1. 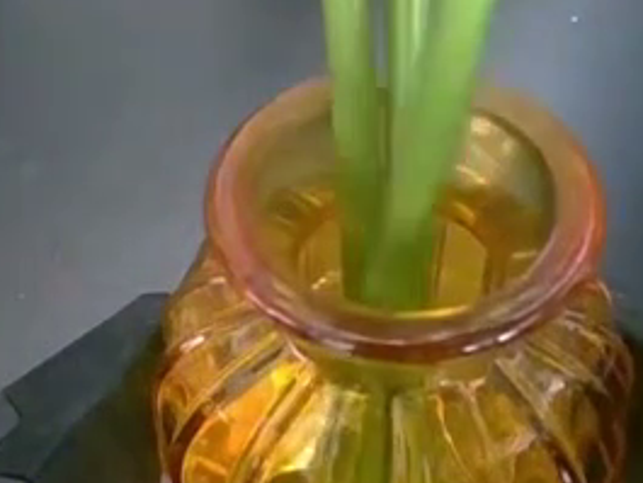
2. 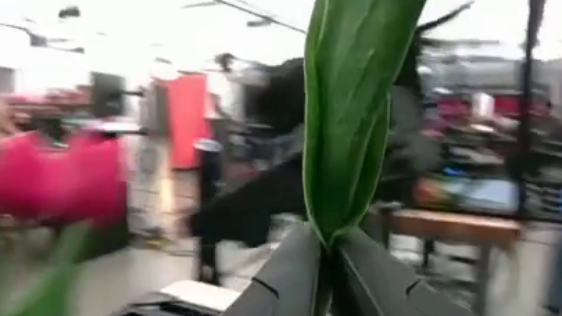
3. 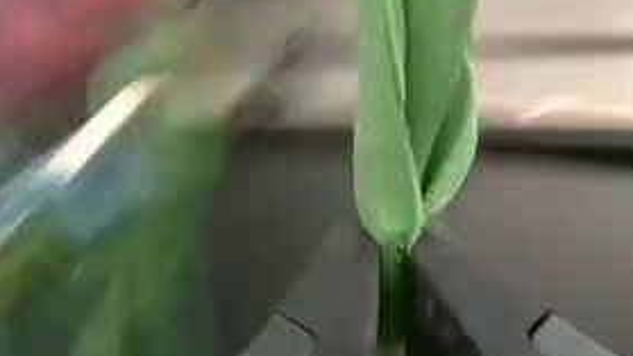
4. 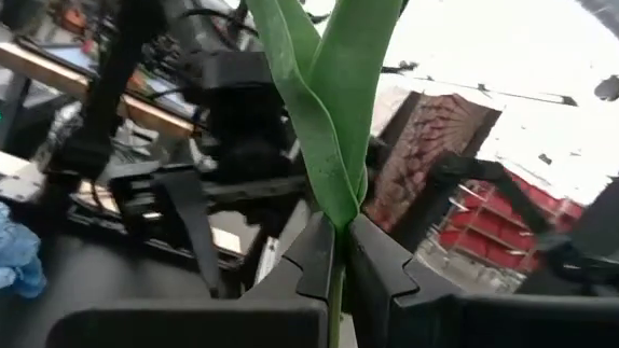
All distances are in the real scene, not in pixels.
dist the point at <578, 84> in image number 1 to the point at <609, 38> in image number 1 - 2.7 centimetres
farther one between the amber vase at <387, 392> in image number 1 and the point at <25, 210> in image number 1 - The point at <25, 210> in image number 1
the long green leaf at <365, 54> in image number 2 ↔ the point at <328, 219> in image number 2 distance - 3.5 centimetres
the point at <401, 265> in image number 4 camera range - 7.2 centimetres
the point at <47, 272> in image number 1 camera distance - 20.5 centimetres
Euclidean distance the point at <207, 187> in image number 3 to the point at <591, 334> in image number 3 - 40.0 centimetres
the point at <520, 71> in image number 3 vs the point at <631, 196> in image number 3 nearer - The point at <631, 196> in image number 3
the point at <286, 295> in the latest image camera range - 6.1 centimetres
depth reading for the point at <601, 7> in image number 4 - 265.1 centimetres
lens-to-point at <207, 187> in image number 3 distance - 71.0 centimetres
